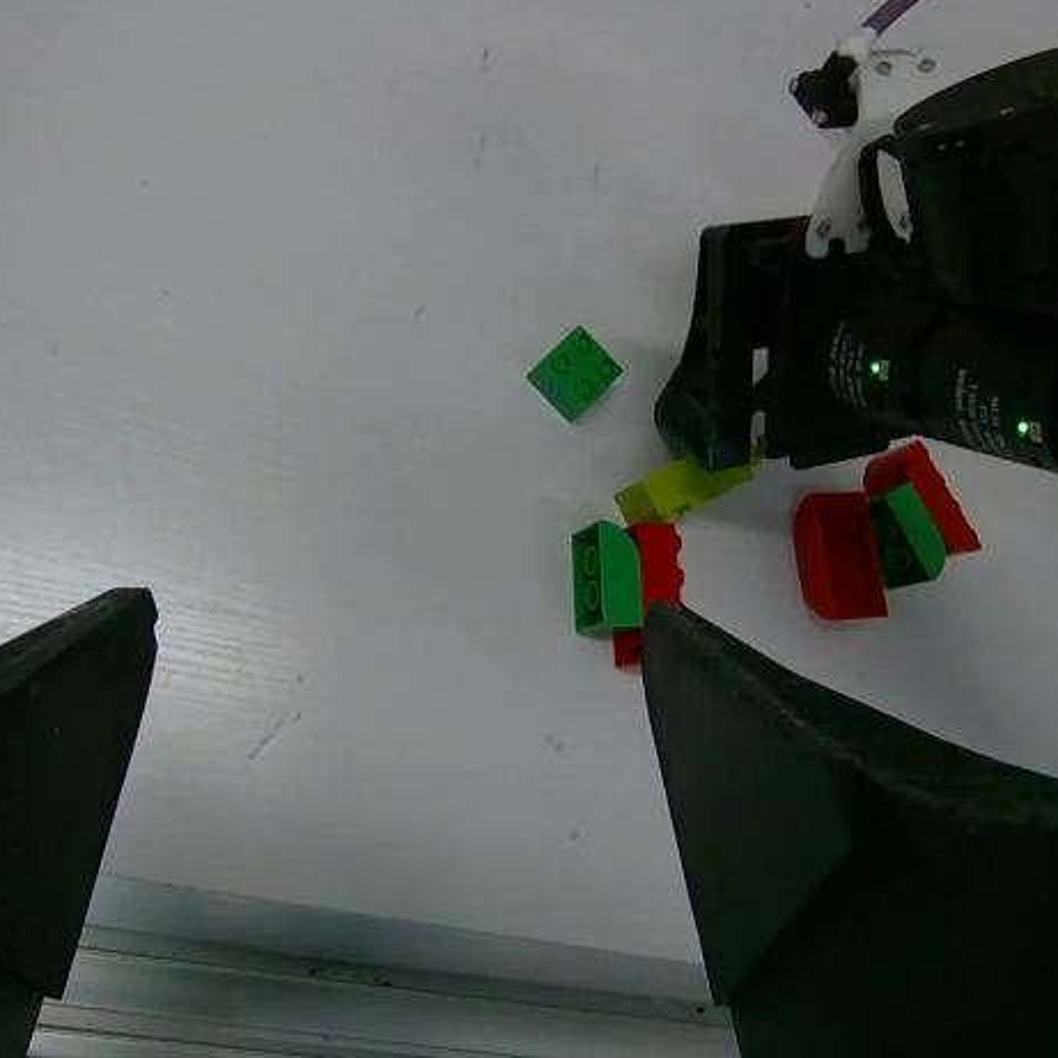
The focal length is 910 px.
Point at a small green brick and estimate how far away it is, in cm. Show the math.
Position in the image: (574, 375)
Edge pixels: (549, 398), (603, 348)
Size in pixels = √((603 - 549)² + (398 - 348)²) = 74 px
True size ≈ 3.5 cm
Distance = focal length · true size / size in pixels = 910 · 3.5 / 74 = 43.0 cm
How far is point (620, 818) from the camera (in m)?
0.40
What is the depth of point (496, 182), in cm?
46.2
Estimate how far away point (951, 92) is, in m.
0.25
